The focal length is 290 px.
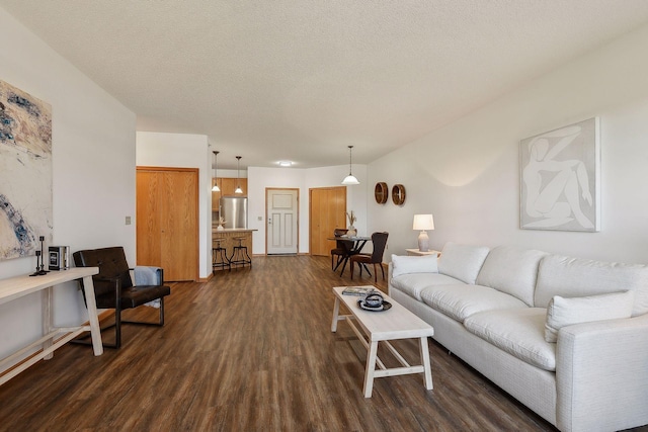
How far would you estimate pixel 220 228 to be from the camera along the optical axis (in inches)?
258

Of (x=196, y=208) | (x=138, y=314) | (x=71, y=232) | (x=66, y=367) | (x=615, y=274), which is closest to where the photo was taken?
(x=615, y=274)

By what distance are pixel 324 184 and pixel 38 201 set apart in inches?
255

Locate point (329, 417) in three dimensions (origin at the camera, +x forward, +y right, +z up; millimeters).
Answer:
(1712, 32, -1171)

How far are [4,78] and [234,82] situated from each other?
1718 mm

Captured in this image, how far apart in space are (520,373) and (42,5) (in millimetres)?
3912

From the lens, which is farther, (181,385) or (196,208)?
(196,208)

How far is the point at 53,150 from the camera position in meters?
2.58

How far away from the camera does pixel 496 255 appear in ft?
9.75

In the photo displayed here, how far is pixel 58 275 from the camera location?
88.0 inches

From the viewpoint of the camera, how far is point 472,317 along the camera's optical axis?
2193 millimetres

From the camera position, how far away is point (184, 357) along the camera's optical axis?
7.98ft

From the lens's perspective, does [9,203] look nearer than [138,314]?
Yes

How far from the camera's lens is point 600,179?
8.05 ft

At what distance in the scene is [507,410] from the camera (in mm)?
1787

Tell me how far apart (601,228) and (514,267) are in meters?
0.72

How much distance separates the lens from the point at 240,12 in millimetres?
2047

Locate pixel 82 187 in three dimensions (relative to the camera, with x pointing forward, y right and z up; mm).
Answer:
(2986, -2447, 287)

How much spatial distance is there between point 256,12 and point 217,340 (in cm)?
274

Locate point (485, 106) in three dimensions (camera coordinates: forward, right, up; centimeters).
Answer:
(373, 205, 139)

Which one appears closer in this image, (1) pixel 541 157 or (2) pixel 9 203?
(2) pixel 9 203

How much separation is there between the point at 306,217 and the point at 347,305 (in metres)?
6.26

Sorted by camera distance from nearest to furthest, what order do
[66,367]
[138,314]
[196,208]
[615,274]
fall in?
[615,274] < [66,367] < [138,314] < [196,208]
